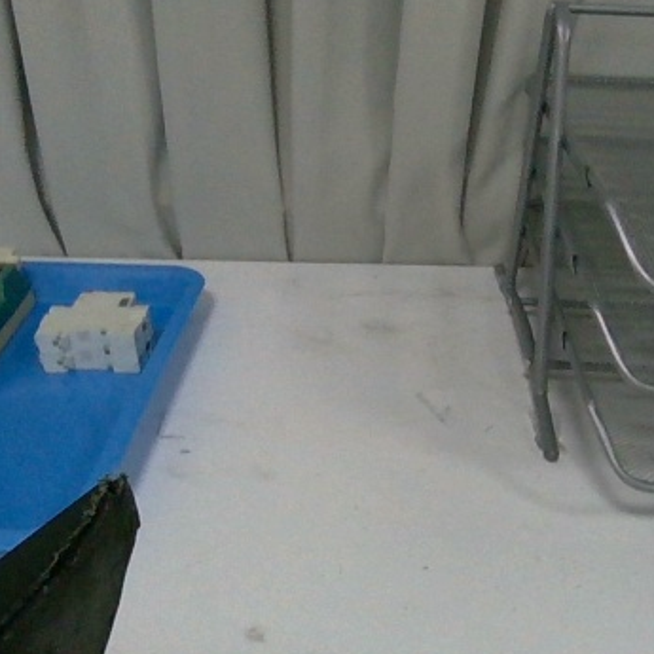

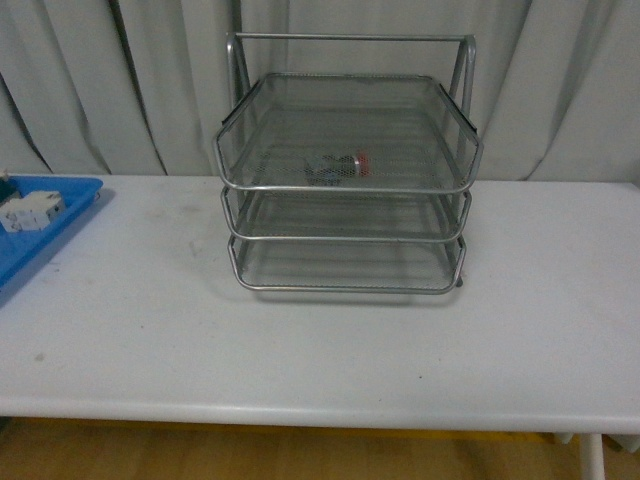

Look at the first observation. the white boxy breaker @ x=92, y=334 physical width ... 8 centimetres
